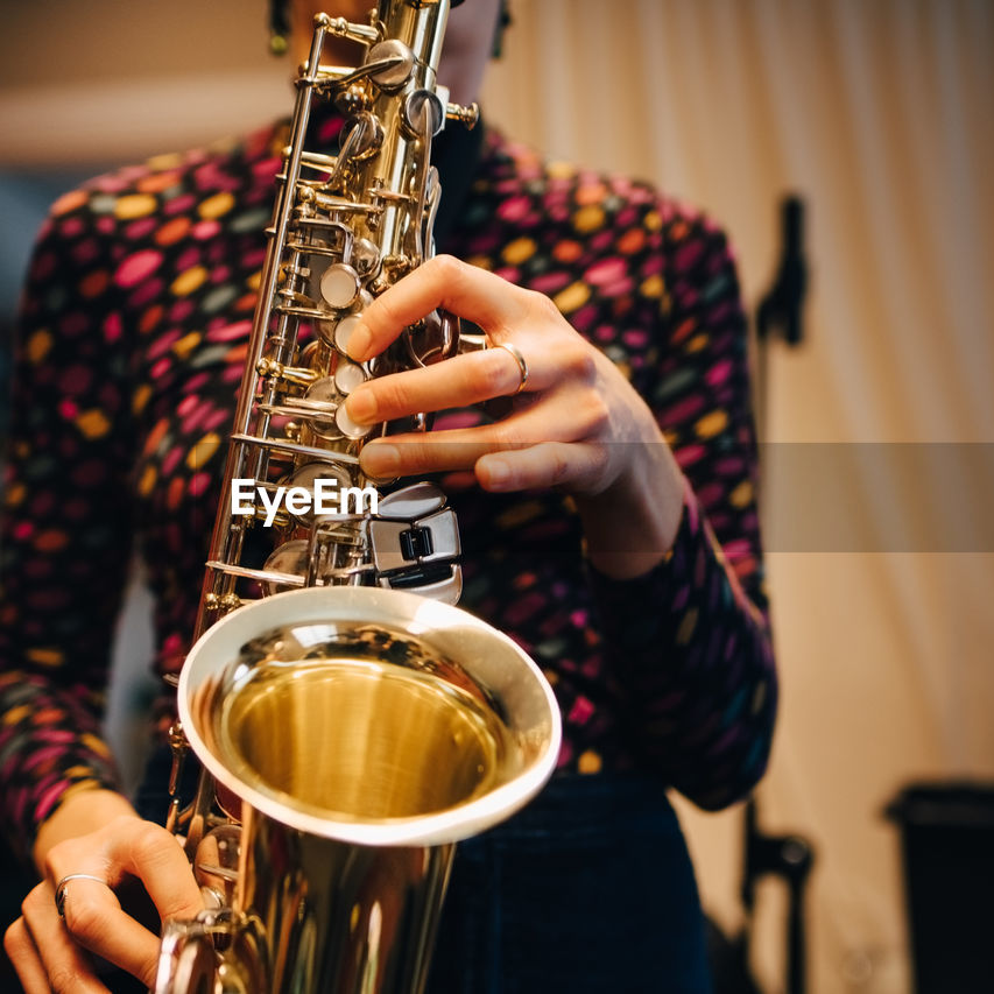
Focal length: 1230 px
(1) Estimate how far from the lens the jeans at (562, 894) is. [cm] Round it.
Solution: The depth is 67 cm.
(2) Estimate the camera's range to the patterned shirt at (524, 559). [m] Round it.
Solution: That's 0.70 m.
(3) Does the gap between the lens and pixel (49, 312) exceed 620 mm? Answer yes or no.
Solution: Yes
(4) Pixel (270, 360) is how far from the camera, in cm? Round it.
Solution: Depth: 66 cm.
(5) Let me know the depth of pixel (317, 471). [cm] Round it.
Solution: Close to 63 cm.
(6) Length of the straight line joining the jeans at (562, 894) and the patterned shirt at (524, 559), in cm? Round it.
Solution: It's about 18 cm.
